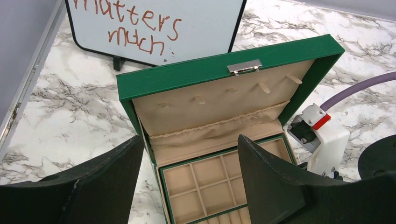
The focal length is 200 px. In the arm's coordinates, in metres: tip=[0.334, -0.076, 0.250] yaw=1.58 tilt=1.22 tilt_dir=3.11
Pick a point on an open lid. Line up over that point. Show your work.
Open lid: pixel (210, 98)
Spot straight below the gripper: (181, 164)
Offset right in the image ≈ 0.028 m
Offset up in the image ≈ 0.066 m
Image right, in the arm's axes = (cos(yaw), sin(yaw)) = (cos(1.58), sin(1.58)) = (-0.009, 1.000)
Image up, in the arm's axes = (-sin(yaw), cos(yaw)) = (-1.000, -0.009)
Move = offset right · image right + offset up · image up = 0.028 · (-0.009, 1.000) + 0.066 · (-1.000, -0.009) = (-0.066, 0.027) m
Target = tip + move = (0.334, -0.076) + (-0.066, 0.027) = (0.268, -0.049) m
Length of the move = √((-0.066)² + 0.027²) = 0.071 m
Lined up before the move (within 0.02 m)? 0.071 ≥ 0.02, so no
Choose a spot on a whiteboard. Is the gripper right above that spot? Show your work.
Whiteboard: pixel (155, 24)
Spot straight below the gripper: (181, 164)
Offset right in the image ≈ -0.056 m
Offset up in the image ≈ 0.233 m
Image right, in the arm's axes = (cos(yaw), sin(yaw)) = (cos(1.58), sin(1.58)) = (-0.009, 1.000)
Image up, in the arm's axes = (-sin(yaw), cos(yaw)) = (-1.000, -0.009)
Move = offset right · image right + offset up · image up = -0.056 · (-0.009, 1.000) + 0.233 · (-1.000, -0.009) = (-0.232, -0.058) m
Target = tip + move = (0.334, -0.076) + (-0.232, -0.058) = (0.102, -0.134) m
Length of the move = √((-0.232)² + (-0.058)²) = 0.239 m
Lined up (within 0.02 m)? 0.239 ≥ 0.02, so no
